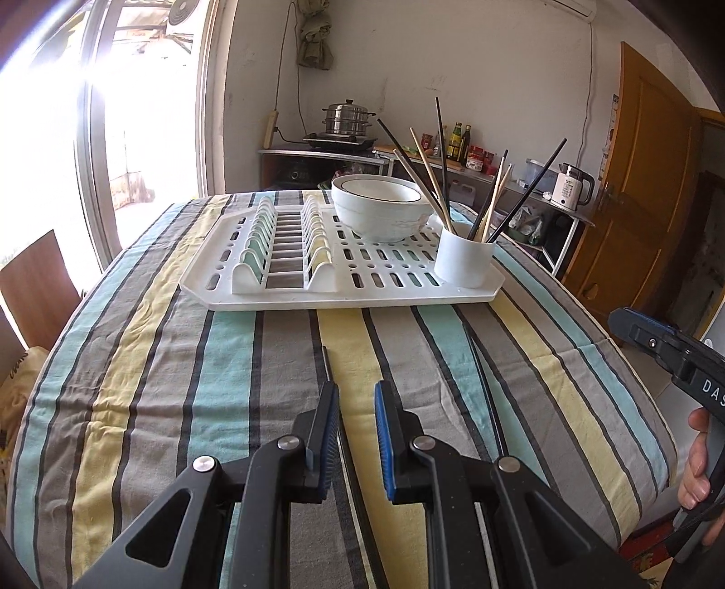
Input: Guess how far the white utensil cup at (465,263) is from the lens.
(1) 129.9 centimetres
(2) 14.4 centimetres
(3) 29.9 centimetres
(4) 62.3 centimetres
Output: 3
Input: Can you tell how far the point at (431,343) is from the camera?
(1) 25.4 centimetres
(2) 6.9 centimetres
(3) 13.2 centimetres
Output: 1
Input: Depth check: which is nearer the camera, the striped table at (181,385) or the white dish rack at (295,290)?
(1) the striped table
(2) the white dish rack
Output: 1
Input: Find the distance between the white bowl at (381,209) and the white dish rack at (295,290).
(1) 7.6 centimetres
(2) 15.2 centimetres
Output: 2
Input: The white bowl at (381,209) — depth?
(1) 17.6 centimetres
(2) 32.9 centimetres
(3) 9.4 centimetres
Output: 2
